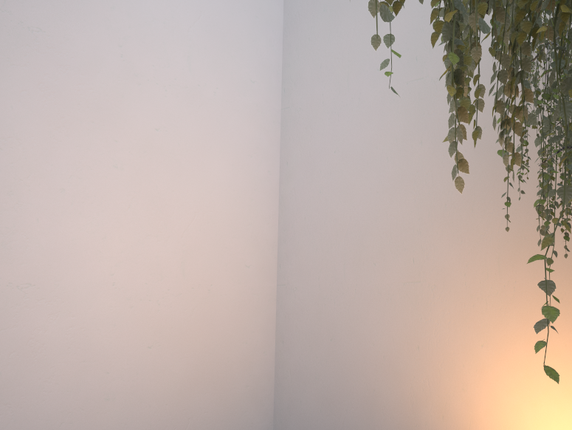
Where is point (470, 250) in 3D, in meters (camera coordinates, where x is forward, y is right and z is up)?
(2.42, 0.73, -0.14)

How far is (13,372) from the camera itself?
234 centimetres

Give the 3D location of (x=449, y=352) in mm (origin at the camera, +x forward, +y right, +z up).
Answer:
(2429, 655, -554)

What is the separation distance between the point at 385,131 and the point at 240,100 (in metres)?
0.72

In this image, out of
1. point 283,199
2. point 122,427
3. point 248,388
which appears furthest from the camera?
point 283,199

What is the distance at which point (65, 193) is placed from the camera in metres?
2.52

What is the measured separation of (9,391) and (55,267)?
1.42 feet

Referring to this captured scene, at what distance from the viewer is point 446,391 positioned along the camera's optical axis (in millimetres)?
2418

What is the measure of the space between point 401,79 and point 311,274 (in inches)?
38.7

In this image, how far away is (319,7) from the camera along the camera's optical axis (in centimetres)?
318

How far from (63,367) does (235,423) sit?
83 cm

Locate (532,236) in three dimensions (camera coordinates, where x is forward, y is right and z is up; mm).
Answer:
(2232, 917, -70)

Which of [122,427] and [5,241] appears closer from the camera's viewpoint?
[5,241]

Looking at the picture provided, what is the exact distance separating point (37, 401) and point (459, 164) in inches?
76.8

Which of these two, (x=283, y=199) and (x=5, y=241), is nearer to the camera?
(x=5, y=241)

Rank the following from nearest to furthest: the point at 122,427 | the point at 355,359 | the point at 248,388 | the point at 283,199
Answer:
the point at 122,427, the point at 355,359, the point at 248,388, the point at 283,199

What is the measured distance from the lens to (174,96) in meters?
2.87

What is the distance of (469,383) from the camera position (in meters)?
2.34

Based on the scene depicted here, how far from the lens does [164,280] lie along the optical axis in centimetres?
276

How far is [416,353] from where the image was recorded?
2.54 meters

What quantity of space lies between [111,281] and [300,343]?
0.89 metres

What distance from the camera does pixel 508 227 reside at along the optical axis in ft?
4.64
